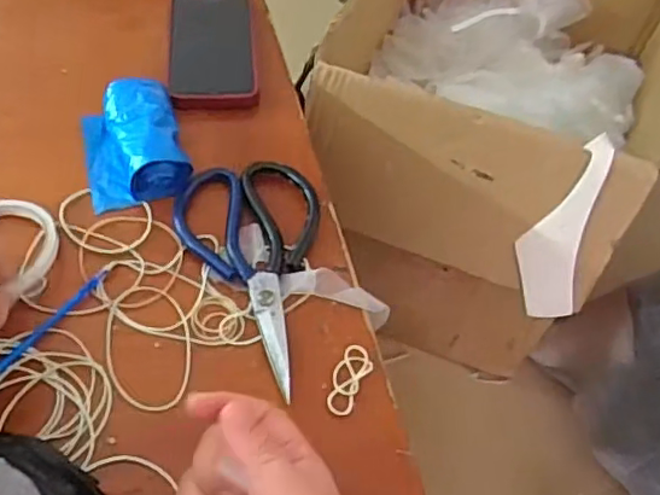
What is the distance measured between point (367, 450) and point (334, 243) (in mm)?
158

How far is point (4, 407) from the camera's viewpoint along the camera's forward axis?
398mm

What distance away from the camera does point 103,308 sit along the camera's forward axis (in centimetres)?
45.0

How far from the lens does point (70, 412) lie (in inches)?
15.85

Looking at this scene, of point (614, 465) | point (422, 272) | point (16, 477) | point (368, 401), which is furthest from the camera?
point (422, 272)

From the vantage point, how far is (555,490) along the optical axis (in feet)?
2.779

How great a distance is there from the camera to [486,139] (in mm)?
611

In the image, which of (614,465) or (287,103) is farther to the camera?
(614,465)

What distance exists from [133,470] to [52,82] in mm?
365

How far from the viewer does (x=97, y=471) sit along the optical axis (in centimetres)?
38.0

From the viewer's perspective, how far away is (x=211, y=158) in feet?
1.802

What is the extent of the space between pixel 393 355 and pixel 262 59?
0.461 m

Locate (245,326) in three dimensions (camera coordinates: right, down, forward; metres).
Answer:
(-0.057, 0.053, 0.451)

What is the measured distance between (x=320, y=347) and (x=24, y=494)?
0.652 feet

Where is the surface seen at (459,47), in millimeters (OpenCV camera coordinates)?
(164, -254, 872)

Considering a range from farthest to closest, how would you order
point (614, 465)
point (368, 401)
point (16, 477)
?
point (614, 465) → point (368, 401) → point (16, 477)

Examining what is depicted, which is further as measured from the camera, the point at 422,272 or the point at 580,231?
the point at 422,272

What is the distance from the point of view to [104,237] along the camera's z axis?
0.485 metres

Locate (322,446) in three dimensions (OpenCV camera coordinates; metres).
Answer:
(-0.005, 0.121, 0.413)

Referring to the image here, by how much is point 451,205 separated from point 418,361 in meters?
0.339

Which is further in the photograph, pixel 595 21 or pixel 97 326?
pixel 595 21

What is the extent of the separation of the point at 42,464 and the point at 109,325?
128 mm

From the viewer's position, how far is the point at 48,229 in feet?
1.510
